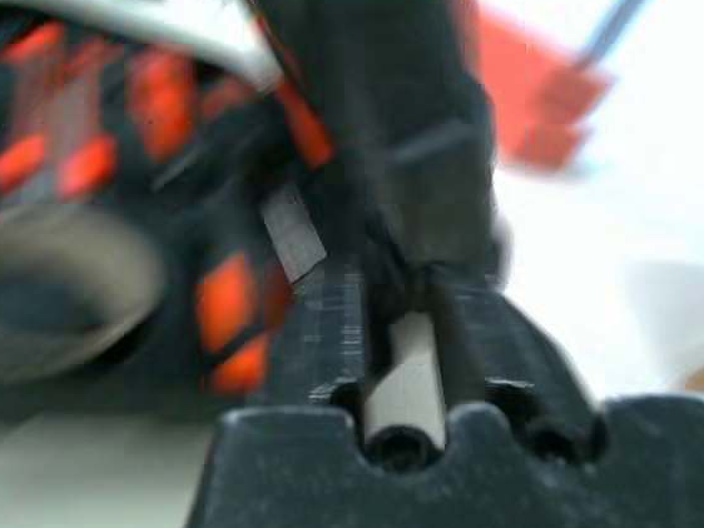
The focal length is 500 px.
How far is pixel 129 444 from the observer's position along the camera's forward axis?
0.116m

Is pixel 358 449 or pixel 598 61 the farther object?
pixel 598 61

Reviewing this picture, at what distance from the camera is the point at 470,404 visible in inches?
2.62

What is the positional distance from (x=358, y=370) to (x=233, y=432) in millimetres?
18

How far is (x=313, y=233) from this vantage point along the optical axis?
0.141 metres

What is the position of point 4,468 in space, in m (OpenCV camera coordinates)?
(-0.079, 0.047, 0.113)

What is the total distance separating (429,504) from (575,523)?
1.5 centimetres

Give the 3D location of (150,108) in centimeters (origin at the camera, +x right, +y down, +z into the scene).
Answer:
(-7.4, -5.7, 18.2)

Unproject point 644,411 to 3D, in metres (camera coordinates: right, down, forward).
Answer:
(0.037, 0.019, 0.061)

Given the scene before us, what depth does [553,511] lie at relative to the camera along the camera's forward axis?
52mm

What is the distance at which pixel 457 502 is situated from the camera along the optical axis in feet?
0.173

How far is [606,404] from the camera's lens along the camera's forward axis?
6.4 cm

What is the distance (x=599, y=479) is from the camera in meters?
0.056

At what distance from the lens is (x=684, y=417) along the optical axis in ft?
0.196

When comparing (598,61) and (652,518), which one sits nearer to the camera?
(652,518)

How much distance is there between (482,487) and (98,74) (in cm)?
20.6

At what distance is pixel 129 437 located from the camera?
116 mm

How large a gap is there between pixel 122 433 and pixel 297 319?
0.224 ft
